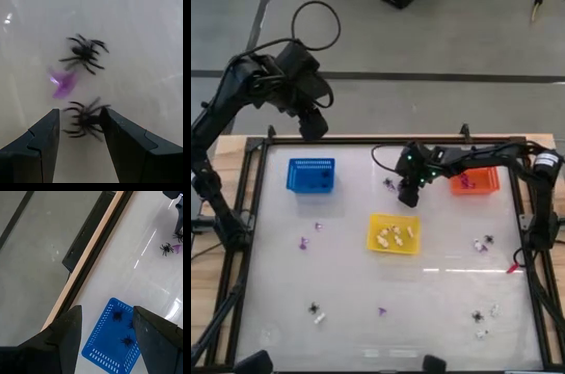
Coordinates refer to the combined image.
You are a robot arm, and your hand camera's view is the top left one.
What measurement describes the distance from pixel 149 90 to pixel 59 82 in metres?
0.062

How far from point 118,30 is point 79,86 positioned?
5.1cm

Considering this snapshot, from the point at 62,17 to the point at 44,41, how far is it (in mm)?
24

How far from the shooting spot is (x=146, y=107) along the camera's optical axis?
4.58 inches

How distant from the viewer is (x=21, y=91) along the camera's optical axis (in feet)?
0.372

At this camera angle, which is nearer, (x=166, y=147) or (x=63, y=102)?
(x=166, y=147)

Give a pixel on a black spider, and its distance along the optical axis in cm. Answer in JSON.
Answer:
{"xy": [83, 121], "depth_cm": 11.2}

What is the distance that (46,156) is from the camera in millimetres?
63

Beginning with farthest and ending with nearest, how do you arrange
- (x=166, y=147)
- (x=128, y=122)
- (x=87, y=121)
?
(x=87, y=121) → (x=128, y=122) → (x=166, y=147)

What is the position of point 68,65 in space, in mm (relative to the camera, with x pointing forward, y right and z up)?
(119, -17, 19)

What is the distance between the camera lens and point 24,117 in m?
0.110

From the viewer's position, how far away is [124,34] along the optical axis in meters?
0.125

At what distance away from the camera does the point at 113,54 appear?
122 millimetres

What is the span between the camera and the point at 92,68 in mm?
119

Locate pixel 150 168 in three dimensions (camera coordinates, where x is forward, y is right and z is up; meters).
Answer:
(0.062, 0.021, -0.028)

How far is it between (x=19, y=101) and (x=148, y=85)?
9.0 centimetres

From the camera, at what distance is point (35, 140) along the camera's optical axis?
6.4cm

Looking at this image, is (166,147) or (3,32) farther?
(3,32)

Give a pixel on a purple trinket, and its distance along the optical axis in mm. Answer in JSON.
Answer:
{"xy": [62, 83], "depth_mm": 116}
